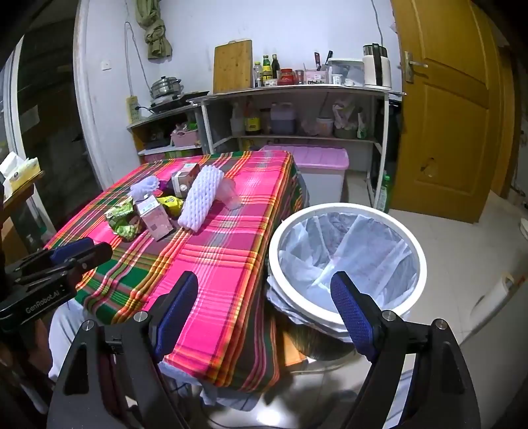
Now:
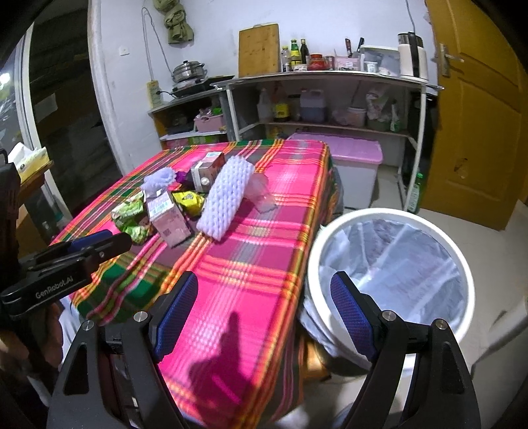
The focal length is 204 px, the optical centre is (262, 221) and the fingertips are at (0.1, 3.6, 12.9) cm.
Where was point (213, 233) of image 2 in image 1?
[191, 226]
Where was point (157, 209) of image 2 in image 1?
[146, 208]
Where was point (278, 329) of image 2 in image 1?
[243, 292]
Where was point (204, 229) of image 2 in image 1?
[184, 223]
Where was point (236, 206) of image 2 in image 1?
[209, 205]
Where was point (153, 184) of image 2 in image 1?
[140, 190]
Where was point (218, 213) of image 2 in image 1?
[195, 210]
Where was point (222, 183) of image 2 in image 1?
[197, 187]
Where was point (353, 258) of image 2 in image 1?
[314, 248]
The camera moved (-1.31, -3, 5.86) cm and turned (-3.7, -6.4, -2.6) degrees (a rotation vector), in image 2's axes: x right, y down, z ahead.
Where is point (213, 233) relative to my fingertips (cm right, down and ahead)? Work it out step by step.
Same point in image 1: (191, 226)
Lens distortion: small
Corrected for the turn = (191, 226) rotated by (3.7, 6.4, 2.6) degrees = (216, 210)
Parallax in y = 210 - 233 = -23 px
Pixels from centre = 210 - 221 = -11 px
Depth = (focal length * move down - pixels from centre * move ahead) / parallax = (204 * (-3) - (-11) * 5.86) / (-23) = (-612 - (-64.46)) / (-23) = -547.54 / (-23) = 23.8 cm
Right of the camera ≈ -5.9 cm
Down from the camera ≈ 1.4 cm
From the fingertips = (right, down, depth) - fingertips = (-5.9, 1.4, 23.8) - (0.1, 3.6, 12.9) = (-6.0, -2.2, 10.9) cm
Between the fingers? no
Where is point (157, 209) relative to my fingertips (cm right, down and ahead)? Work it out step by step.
Same point in image 1: (146, 208)
Lens distortion: too large to triangulate
Depth ≈ 22.3 cm
Right of the camera ≈ -12.7 cm
Down from the camera ≈ -1.5 cm
From the fingertips = (right, down, depth) - fingertips = (-12.7, -1.5, 22.3) - (0.1, 3.6, 12.9) = (-12.8, -5.1, 9.4) cm
Between the fingers? no
